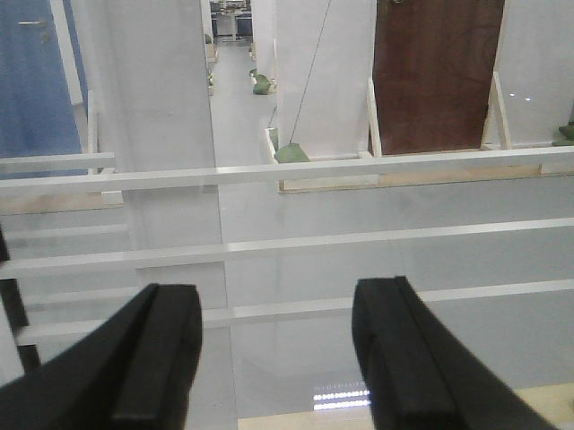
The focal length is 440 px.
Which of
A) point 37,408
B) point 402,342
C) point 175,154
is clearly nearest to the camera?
point 37,408

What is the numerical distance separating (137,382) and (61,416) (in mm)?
17

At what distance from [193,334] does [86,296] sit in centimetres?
35.5

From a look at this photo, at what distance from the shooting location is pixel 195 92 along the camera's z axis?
38.8 cm

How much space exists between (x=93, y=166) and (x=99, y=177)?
12mm

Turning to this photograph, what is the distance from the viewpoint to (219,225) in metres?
0.401

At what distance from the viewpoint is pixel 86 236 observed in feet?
1.350

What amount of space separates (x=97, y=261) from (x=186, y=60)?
0.625 feet

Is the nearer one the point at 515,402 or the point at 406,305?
the point at 515,402

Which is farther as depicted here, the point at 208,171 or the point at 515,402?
the point at 208,171

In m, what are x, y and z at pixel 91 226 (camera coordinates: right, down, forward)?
(-0.178, 0.030, 0.416)

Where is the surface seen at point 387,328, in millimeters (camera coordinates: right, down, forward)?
(21, 27, 91)

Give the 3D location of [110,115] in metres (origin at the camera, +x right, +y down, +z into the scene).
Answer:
(-0.139, -0.064, 0.361)

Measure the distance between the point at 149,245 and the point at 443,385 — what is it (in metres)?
0.350

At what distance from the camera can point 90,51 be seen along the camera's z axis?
1.206 feet

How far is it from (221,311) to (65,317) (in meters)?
0.138

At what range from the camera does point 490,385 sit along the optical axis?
7.5cm

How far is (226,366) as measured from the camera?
40.5 centimetres

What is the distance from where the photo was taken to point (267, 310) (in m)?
0.415

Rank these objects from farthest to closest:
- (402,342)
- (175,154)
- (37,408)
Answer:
(175,154) → (402,342) → (37,408)

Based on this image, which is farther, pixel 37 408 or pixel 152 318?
pixel 152 318

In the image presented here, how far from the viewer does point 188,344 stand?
97 millimetres

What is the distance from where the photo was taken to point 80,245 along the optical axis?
1.318 feet
